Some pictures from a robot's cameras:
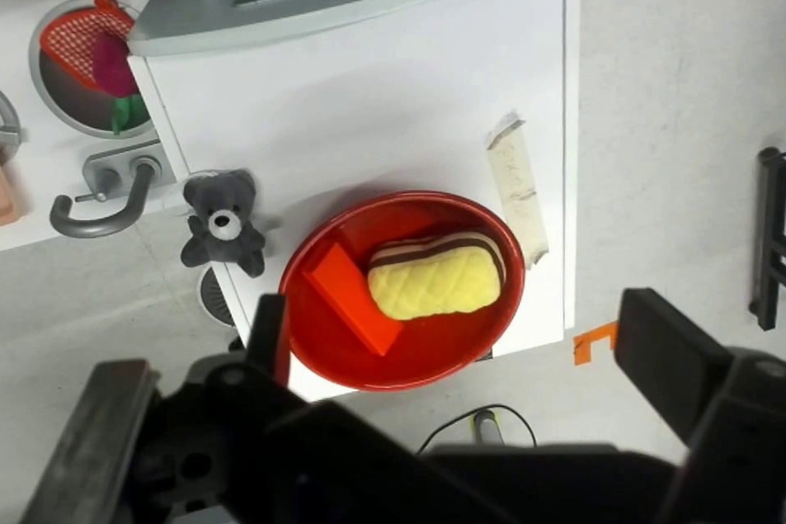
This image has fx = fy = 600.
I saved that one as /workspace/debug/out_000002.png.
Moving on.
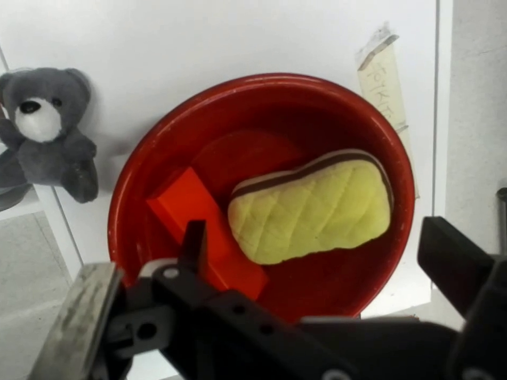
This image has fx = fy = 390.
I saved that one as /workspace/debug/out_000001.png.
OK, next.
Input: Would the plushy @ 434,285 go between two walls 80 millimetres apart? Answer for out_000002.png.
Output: Yes
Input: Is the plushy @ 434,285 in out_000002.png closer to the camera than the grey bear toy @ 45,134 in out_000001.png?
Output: No
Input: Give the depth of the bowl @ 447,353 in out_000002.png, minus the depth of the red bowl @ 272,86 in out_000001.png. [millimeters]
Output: 245 millimetres
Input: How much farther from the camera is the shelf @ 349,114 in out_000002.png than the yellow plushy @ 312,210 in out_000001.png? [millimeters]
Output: 175 millimetres
